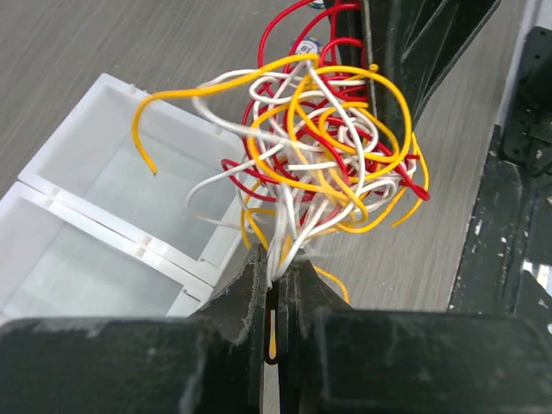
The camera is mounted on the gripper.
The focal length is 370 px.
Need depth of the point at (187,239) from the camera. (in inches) The depth is 14.8 in.
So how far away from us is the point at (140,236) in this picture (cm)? I'd say 29.8 cm.
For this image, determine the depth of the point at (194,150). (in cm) It's 38.2 cm away.
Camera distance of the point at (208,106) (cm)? The point at (208,106) sits about 42.7 cm away.
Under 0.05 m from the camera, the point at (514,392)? Yes
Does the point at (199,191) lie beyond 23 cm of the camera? Yes
